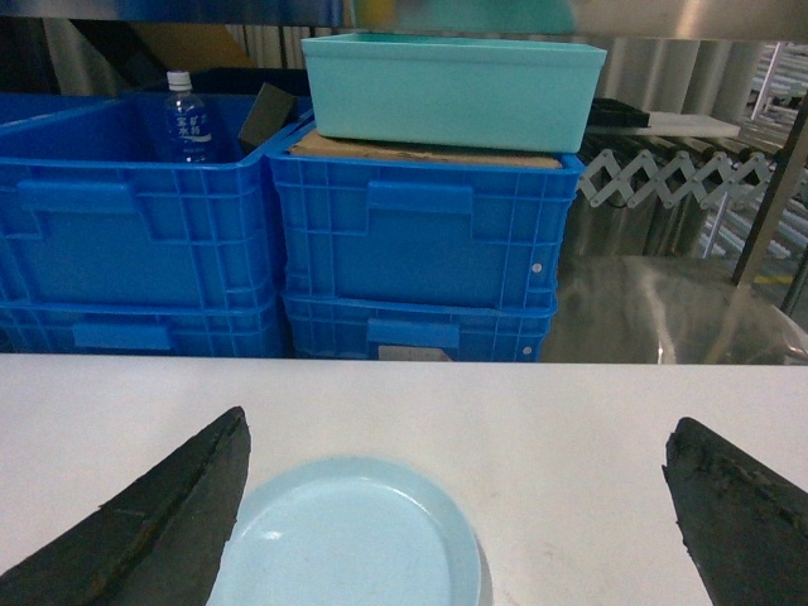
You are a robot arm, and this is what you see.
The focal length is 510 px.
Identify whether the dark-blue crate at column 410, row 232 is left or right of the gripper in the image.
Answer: Left.
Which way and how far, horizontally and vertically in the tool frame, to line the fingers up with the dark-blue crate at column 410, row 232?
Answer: 0.018 metres left / 0.118 metres down.
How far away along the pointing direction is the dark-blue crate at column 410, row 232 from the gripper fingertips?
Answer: About 0.418 metres.
